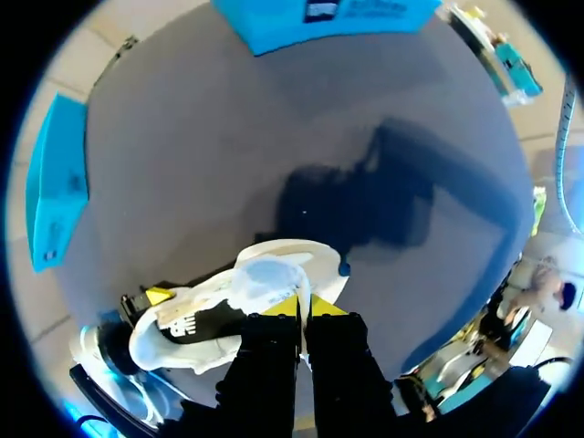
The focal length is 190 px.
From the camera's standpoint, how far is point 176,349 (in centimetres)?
17.5

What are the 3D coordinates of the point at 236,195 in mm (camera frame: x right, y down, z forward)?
(-81, -34, 218)

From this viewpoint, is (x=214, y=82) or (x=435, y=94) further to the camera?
(x=435, y=94)

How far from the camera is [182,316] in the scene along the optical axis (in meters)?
0.177

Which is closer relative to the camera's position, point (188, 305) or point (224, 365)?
point (188, 305)

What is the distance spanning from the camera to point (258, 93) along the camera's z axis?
20.6 centimetres

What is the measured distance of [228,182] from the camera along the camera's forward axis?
0.216 m

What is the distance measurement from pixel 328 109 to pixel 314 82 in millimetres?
47

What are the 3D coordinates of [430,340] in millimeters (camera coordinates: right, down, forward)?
(248, 231, 268)

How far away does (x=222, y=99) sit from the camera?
0.202 m

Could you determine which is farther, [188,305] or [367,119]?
[367,119]

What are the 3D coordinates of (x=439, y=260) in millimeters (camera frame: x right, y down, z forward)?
(215, 58, 249)

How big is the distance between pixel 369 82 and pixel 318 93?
0.084 meters

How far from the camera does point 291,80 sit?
207mm

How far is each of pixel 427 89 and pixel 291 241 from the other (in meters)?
0.340

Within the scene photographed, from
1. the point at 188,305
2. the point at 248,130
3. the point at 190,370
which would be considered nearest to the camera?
the point at 188,305

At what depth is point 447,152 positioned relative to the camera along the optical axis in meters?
0.233

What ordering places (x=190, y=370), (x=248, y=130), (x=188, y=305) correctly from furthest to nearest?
(x=190, y=370) → (x=248, y=130) → (x=188, y=305)

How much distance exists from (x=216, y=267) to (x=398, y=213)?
0.249 metres

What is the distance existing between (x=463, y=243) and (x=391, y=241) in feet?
0.528

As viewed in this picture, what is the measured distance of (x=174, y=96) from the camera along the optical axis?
0.193 metres

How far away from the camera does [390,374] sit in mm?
269

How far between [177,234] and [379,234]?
0.878 ft
